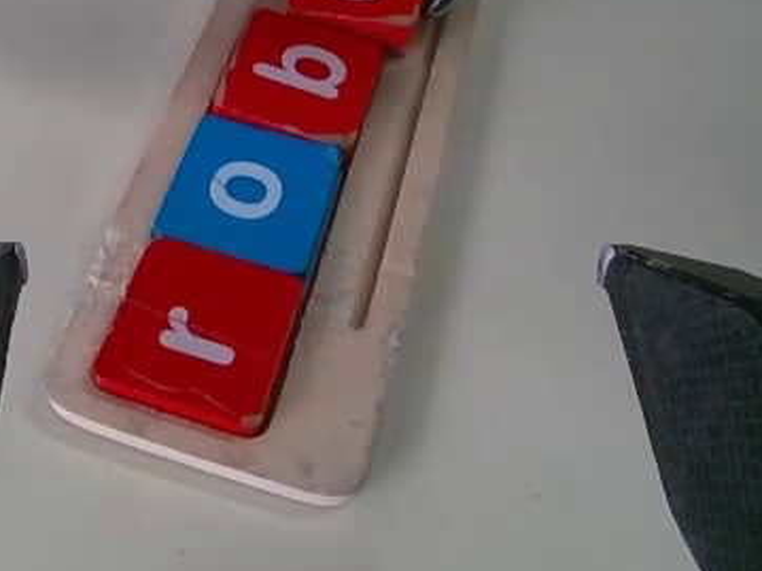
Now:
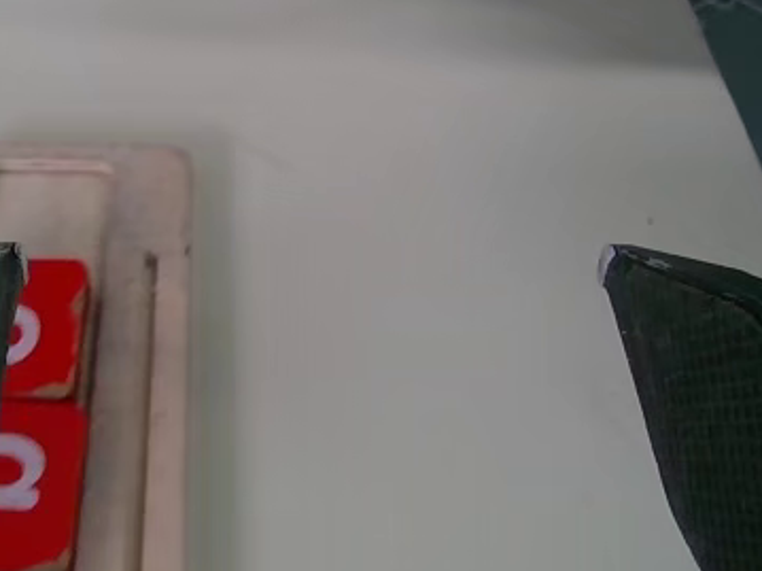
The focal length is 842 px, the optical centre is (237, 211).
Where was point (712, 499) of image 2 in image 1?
on the gripper
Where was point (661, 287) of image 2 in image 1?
on the gripper
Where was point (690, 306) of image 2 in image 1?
on the gripper
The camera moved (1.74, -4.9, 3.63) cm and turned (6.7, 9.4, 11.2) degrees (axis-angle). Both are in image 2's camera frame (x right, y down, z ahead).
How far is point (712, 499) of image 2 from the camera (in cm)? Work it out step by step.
Same point in image 1: it moves with the camera, so can't triangulate
Depth by eye ~ 7.8 cm
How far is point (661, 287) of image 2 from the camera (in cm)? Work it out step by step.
Same point in image 1: it moves with the camera, so can't triangulate
Depth by eye ~ 8.7 cm
